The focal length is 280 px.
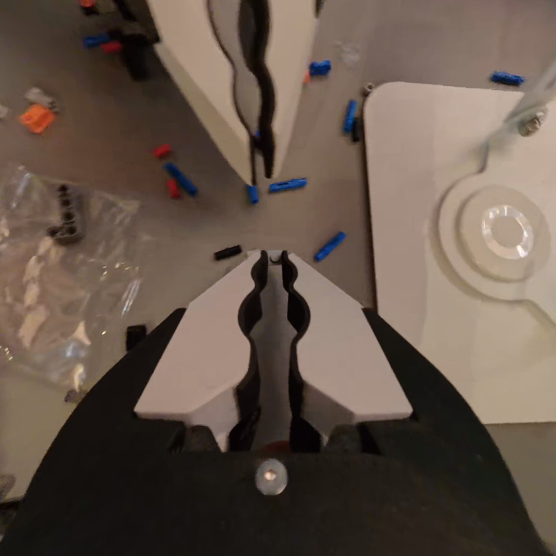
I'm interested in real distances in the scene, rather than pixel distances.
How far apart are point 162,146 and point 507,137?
0.235 meters

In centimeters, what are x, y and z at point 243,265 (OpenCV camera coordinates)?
(-1.4, -0.5, 11.7)

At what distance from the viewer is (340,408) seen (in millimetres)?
65

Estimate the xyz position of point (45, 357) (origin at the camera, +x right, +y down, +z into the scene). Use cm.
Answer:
(-12.1, 4.2, 14.6)

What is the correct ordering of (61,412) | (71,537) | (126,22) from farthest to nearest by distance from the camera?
(126,22) > (61,412) > (71,537)

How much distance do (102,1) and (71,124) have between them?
96mm

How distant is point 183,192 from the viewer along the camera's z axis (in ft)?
0.576

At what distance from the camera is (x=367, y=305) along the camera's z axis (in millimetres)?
175

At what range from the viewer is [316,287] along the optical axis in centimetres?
10.5

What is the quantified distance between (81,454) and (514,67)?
0.343 metres

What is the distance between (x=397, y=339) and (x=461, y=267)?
4.94 inches

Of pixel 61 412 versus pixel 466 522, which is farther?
pixel 61 412

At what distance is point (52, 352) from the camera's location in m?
0.147

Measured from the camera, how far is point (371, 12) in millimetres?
220

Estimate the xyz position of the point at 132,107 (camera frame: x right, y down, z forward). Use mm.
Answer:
(-94, -109, 183)

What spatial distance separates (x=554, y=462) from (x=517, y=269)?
0.378ft

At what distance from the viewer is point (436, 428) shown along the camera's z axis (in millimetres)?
61

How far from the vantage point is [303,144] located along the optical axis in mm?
192

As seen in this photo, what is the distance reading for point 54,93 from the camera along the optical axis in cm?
17.8

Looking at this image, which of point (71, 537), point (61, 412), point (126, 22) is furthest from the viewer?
point (126, 22)

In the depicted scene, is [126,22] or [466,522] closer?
[466,522]

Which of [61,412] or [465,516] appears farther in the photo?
[61,412]

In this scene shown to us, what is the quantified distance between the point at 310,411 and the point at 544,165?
25.1cm
